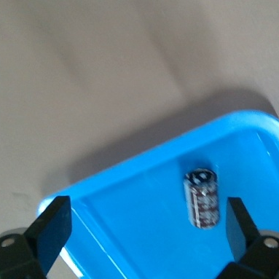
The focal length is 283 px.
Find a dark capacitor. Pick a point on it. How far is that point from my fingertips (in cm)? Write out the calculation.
Where the fingertips would meet: pixel (148, 214), depth ~ 16.4 cm
Dark capacitor: pixel (202, 198), depth ~ 24.6 cm
Ahead = object depth - fingertip depth = 24.6 - 16.4 = 8.2 cm
Right of the fingertips ~ 4.2 cm
Down from the fingertips ~ 1.7 cm
Distance = sqrt(ahead**2 + right**2 + down**2) = sqrt(8.2**2 + 4.2**2 + 1.7**2) = 9.4 cm
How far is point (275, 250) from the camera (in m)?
0.102
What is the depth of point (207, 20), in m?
0.225
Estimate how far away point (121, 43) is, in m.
0.243
